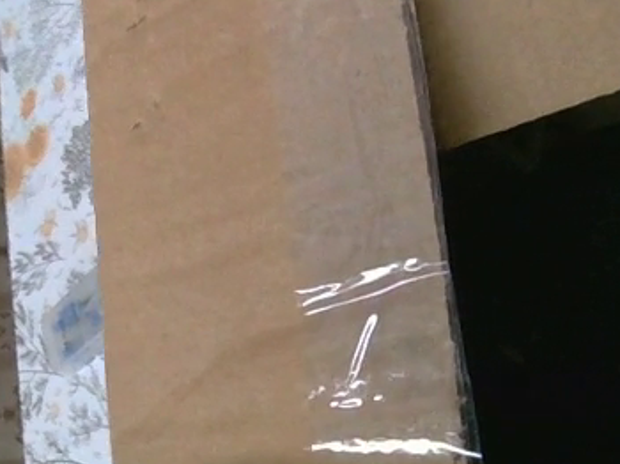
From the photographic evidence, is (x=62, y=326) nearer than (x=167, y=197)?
No

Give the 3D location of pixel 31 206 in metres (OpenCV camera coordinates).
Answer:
(-0.211, -0.019, 0.514)

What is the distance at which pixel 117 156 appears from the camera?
126 mm

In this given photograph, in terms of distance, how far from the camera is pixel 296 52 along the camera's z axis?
0.346ft

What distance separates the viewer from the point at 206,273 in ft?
0.361

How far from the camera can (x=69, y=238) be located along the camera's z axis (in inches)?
18.64

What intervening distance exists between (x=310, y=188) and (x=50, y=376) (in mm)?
428

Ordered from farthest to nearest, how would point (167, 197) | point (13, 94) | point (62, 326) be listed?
point (13, 94)
point (62, 326)
point (167, 197)

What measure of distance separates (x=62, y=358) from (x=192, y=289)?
1.280ft

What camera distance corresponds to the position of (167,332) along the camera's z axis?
0.114 metres

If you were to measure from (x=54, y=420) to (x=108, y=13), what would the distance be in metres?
0.400

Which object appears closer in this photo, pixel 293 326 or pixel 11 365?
pixel 293 326

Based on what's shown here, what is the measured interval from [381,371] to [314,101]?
40mm

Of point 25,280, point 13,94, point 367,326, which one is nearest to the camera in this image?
point 367,326

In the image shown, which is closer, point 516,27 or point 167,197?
point 516,27

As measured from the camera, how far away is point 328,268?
9.7 cm

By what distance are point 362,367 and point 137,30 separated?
0.076 meters

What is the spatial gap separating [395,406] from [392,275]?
17mm

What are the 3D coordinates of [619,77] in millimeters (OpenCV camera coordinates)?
(38, -19, 87)

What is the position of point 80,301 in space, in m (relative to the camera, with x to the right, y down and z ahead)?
(-0.154, 0.047, 0.454)

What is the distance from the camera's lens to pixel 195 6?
0.391 feet

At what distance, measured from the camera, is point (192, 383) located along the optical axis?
4.32 inches

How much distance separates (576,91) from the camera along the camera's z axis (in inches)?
3.56
